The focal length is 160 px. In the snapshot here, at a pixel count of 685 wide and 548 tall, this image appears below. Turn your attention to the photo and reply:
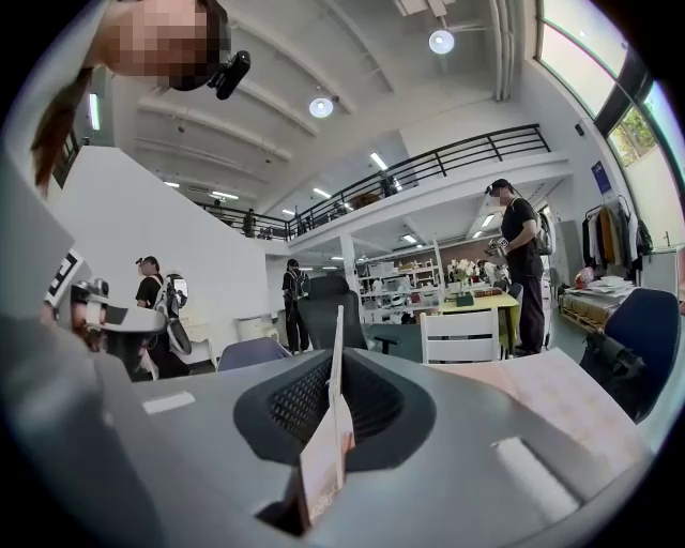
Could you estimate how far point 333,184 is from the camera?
6468 millimetres

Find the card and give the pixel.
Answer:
(335, 365)

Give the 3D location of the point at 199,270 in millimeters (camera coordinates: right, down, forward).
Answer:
(-2283, 6, 2070)

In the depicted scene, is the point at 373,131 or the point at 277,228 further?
the point at 277,228

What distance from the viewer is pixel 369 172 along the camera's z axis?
5.938m

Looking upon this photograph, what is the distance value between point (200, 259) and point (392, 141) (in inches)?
229.88

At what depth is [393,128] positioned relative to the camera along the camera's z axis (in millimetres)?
3470

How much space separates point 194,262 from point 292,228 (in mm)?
4016

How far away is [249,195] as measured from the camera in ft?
21.069

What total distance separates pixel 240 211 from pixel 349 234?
334.4 centimetres

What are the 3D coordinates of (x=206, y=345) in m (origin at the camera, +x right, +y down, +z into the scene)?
(-2.105, 1.163, 1.901)

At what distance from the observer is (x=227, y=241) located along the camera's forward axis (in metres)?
2.568

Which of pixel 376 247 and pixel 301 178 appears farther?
pixel 376 247

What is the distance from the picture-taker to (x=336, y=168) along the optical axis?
5510 mm

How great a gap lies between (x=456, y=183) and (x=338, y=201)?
11.285 feet

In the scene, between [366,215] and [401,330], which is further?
[366,215]

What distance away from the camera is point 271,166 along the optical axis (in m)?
5.501

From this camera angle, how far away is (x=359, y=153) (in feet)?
15.958
